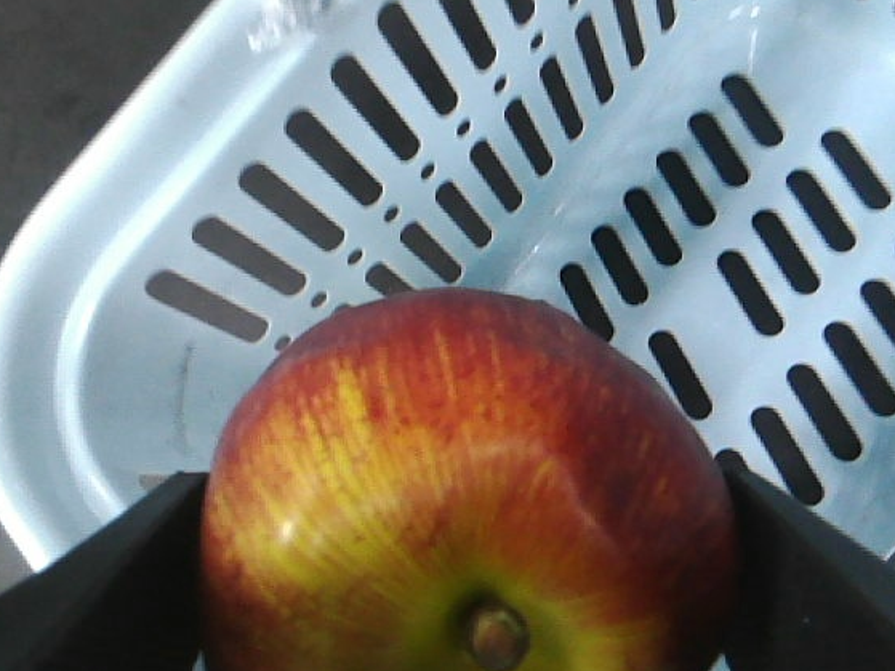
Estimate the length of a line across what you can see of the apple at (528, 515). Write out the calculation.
Real span ≈ 6.8 cm
Edge pixels: (204, 515), (734, 515)
Span in pixels = 734 − 204 = 530 px
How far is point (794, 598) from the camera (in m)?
0.094
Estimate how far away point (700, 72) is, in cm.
26.7
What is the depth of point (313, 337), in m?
0.107
